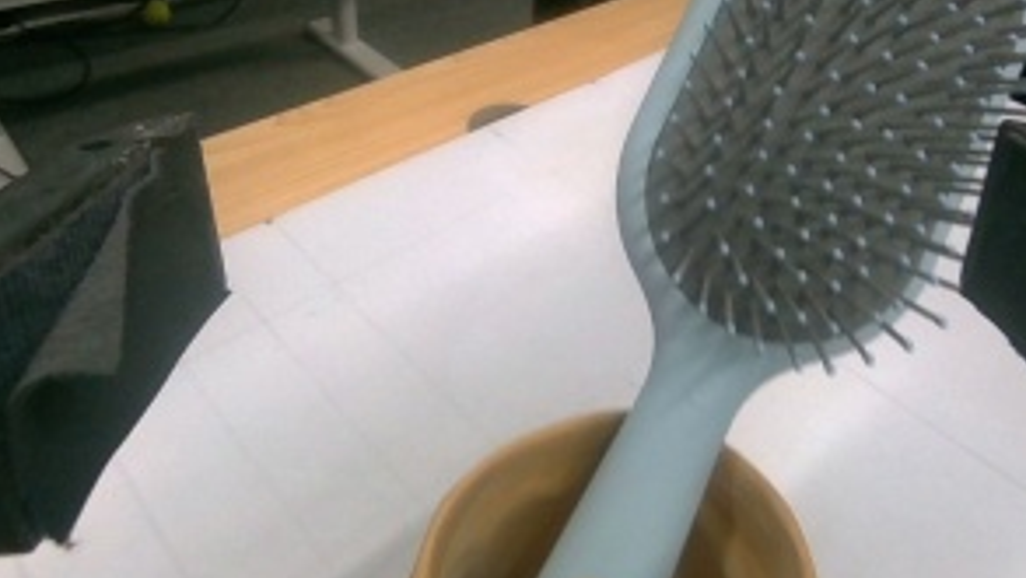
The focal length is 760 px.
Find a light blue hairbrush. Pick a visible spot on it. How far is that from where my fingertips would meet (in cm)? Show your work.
Where the fingertips would meet: at (587, 160), depth: about 10.8 cm
Light blue hairbrush: at (870, 19), depth: about 14.1 cm
Forward = object depth - fingertip depth = 14.1 - 10.8 = 3.3 cm
Right of the fingertips: about 5.4 cm
Down from the fingertips: about -2.8 cm
Straight-line distance = sqrt(forward^2 + right^2 + down^2) = sqrt(3.3^2 + 5.4^2 + (-2.8)^2) = 6.9 cm
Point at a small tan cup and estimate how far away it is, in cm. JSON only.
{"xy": [747, 569], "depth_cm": 15.5}
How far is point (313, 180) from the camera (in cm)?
37.1
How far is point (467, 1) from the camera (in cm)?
223.0
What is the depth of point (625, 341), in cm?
28.7
